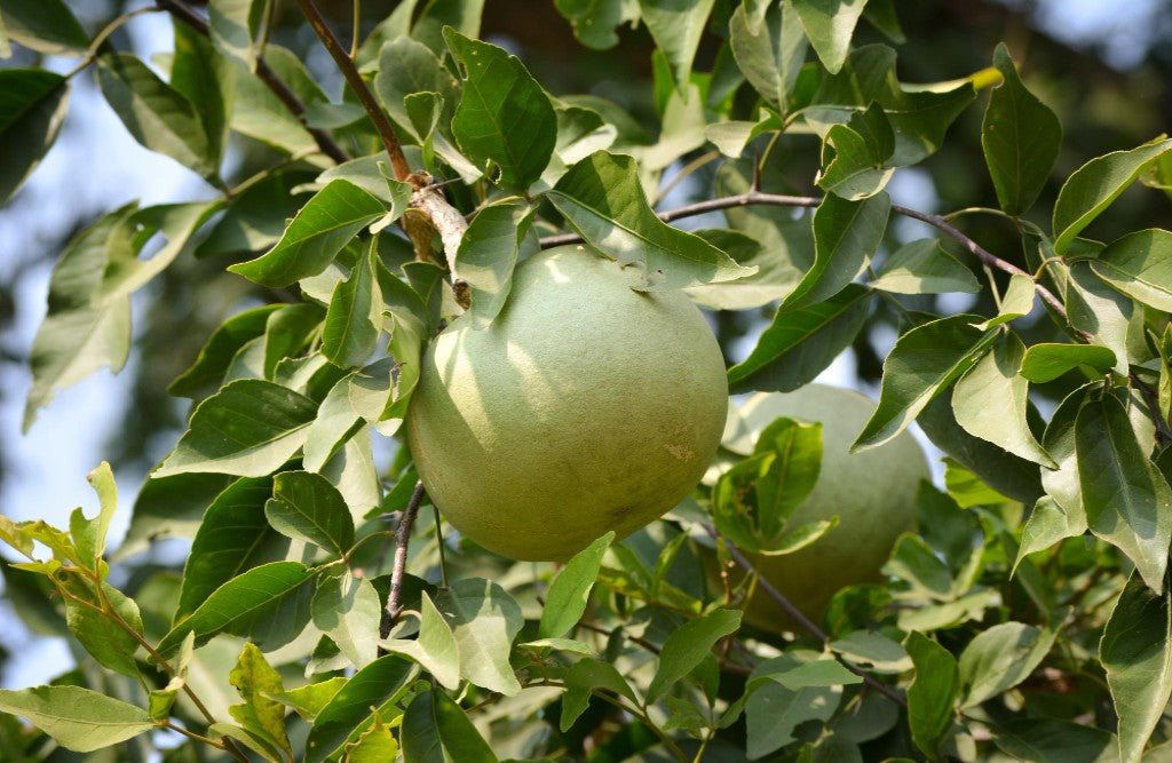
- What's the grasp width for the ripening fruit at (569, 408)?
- 9.3cm.
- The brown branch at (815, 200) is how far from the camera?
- 61.0cm.
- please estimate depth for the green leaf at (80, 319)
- 69.8cm.
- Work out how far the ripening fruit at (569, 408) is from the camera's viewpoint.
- 53.0cm.
